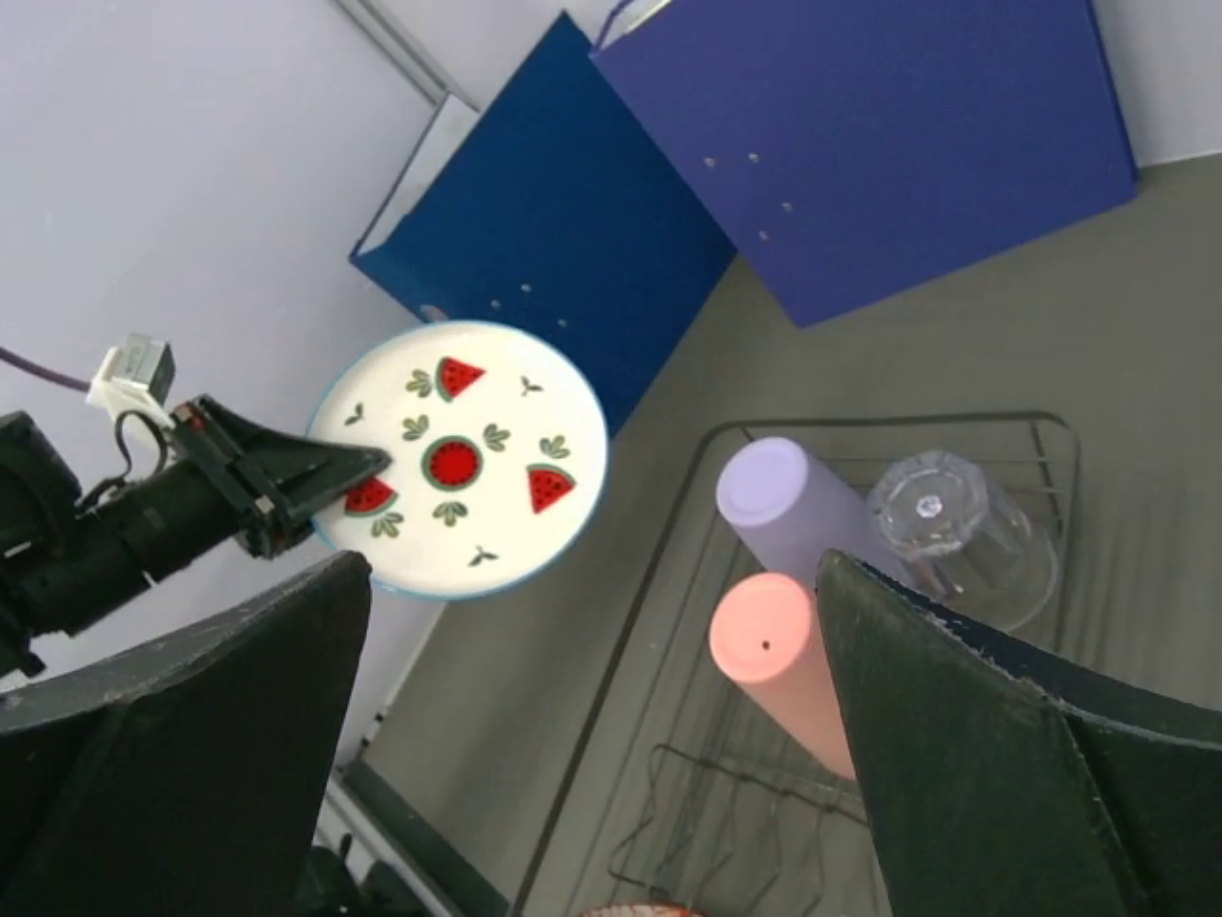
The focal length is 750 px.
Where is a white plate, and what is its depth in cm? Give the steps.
Position in the image: (489, 425)
Edges: (452, 321), (469, 596)
Size in pixels = sqrt((469 - 452)^2 + (596 - 321)^2) = 276 px
Actual size ≈ 19.8 cm
Distance from the camera = focal length * actual size / size in pixels = 750 * 19.8 / 276 = 53.8 cm
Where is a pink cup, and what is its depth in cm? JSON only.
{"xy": [766, 639], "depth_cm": 37.7}
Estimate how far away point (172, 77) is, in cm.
71.0
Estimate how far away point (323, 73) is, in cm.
79.5
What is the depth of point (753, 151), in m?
0.578
